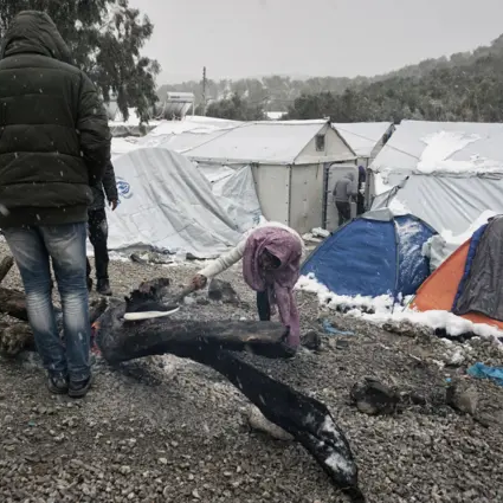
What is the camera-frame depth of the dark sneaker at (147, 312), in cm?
332.4
